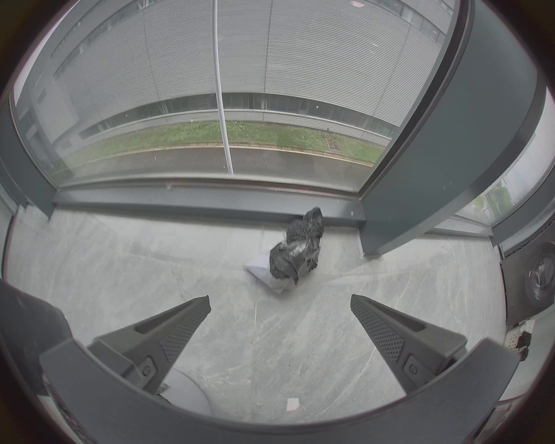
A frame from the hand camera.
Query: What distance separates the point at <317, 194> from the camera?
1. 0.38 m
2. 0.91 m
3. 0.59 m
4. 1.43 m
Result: 1
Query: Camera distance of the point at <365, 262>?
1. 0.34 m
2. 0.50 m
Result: 1
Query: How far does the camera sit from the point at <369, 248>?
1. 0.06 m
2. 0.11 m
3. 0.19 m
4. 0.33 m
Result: 4
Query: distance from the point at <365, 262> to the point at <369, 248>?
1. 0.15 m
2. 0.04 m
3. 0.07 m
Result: 2
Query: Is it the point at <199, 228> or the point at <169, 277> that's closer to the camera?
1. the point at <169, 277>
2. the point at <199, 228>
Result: 1
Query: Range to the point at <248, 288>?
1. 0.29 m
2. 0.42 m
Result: 1
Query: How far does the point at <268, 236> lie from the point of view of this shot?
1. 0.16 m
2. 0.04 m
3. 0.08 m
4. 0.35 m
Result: 4
